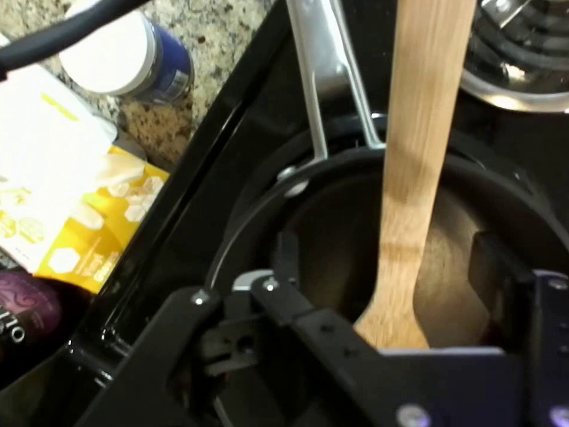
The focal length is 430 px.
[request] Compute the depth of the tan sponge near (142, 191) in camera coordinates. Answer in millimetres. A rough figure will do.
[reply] No tan sponge in view.
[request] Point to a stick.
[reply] (421, 118)
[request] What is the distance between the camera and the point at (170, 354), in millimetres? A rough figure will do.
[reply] 94 mm.
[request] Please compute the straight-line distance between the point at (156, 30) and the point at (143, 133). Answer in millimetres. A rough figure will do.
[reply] 104 mm.
